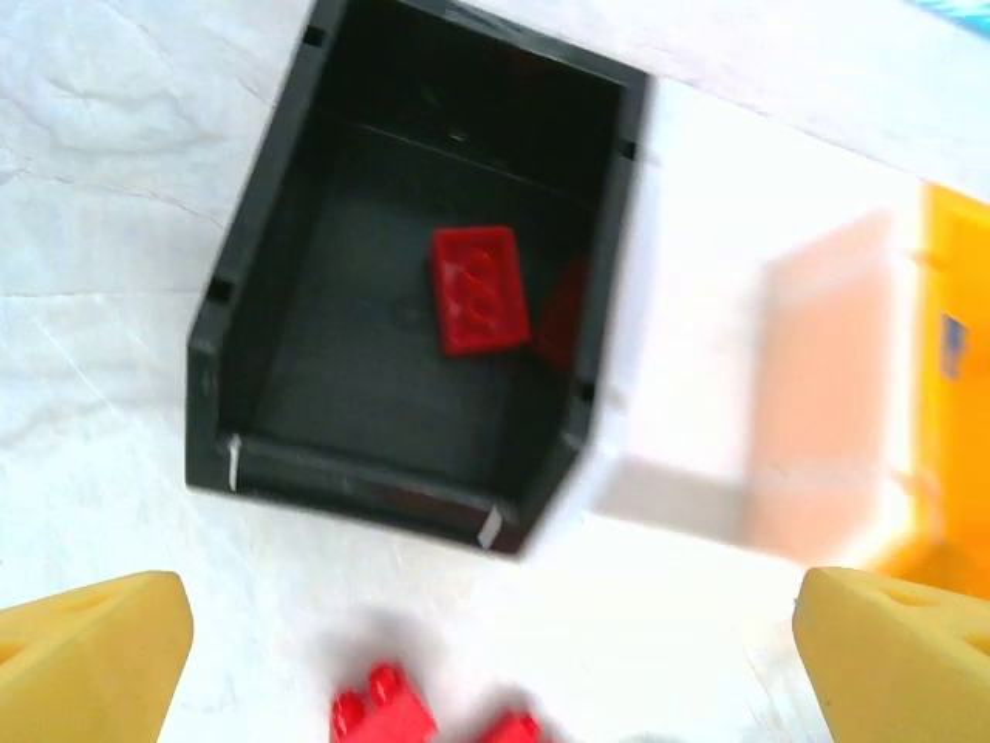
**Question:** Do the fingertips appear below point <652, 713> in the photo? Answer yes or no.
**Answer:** no

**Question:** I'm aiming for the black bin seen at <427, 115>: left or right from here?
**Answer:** left

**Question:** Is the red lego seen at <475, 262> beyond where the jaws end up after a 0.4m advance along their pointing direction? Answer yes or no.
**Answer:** no

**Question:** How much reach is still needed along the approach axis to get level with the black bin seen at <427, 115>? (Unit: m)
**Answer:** about 0.197m

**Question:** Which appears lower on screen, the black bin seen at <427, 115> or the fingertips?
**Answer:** the fingertips

